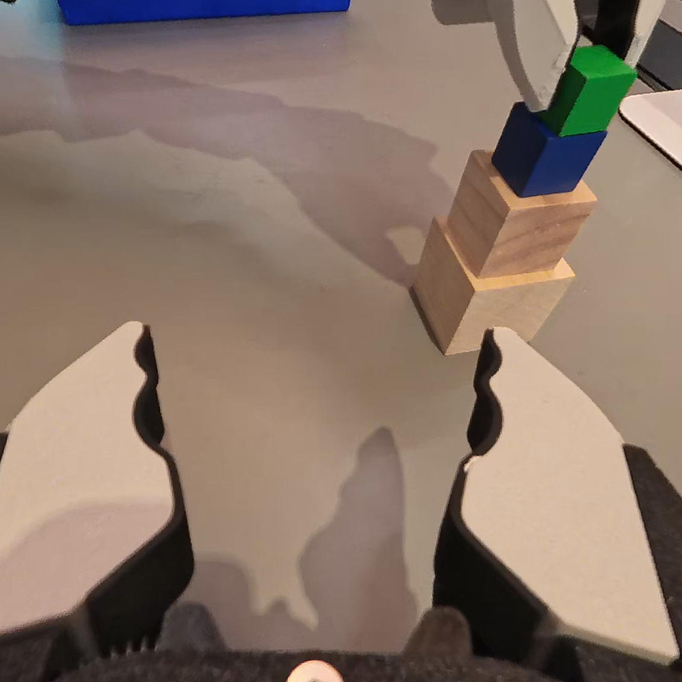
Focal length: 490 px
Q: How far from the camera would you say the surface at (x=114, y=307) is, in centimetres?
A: 25.5 centimetres
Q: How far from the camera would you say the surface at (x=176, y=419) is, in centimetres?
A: 22.0 centimetres
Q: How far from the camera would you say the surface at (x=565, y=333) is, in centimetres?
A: 27.5 centimetres
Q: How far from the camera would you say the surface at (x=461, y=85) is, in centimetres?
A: 43.2 centimetres
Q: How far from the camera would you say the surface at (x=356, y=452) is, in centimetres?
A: 22.0 centimetres
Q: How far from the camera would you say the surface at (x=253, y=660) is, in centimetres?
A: 5.0 centimetres
